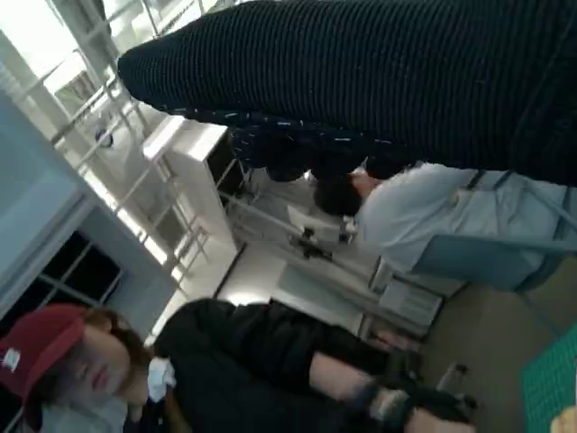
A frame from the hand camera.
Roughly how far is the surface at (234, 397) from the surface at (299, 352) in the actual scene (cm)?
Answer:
14.9
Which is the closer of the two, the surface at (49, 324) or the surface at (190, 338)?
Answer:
surface at (49, 324)
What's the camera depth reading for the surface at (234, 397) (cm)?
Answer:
63.8
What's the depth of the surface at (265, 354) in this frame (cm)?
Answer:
72.4
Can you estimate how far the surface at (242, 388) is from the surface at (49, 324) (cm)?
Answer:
33.9
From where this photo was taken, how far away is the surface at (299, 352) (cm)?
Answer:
71.5
